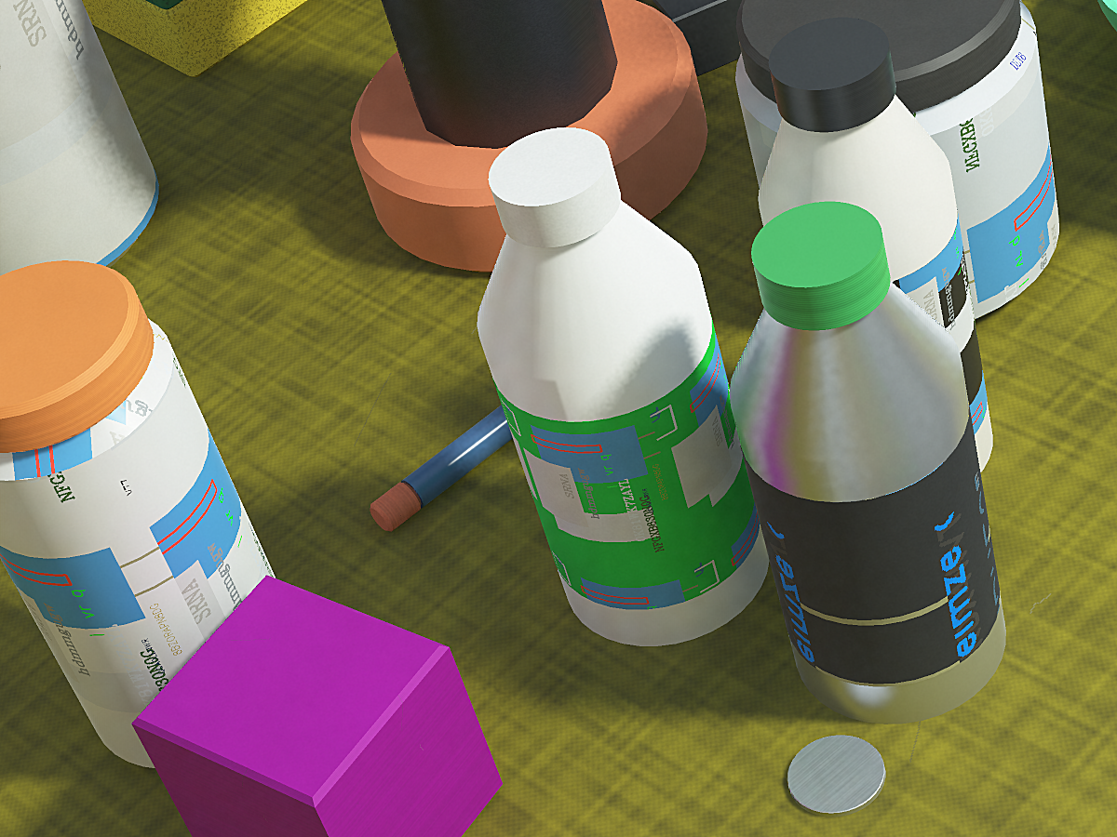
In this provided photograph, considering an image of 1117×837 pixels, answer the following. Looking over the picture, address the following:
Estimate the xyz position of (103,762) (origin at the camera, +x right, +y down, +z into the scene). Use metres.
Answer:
(-0.126, 0.095, 0.691)

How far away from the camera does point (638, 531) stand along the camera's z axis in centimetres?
64.4

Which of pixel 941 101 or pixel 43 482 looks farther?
pixel 941 101

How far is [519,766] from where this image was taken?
2.150 ft

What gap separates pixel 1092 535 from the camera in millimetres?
668

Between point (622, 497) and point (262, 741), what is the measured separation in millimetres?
110

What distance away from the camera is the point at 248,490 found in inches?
29.90

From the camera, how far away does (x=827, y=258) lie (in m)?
0.561

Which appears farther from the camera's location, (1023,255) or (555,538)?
(1023,255)

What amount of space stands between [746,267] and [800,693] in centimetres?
17.7

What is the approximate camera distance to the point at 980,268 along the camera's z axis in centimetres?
72.0

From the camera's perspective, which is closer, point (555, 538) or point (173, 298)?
point (555, 538)

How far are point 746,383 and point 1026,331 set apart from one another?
0.173 metres

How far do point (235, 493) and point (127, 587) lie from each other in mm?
43

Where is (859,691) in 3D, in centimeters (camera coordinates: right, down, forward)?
(7.6, 6.9, 63.1)

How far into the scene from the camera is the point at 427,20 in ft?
2.525

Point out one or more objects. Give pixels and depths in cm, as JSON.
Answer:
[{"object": "bottle", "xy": [865, 475], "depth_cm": 57.6}]

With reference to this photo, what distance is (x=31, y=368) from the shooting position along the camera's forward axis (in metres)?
0.598
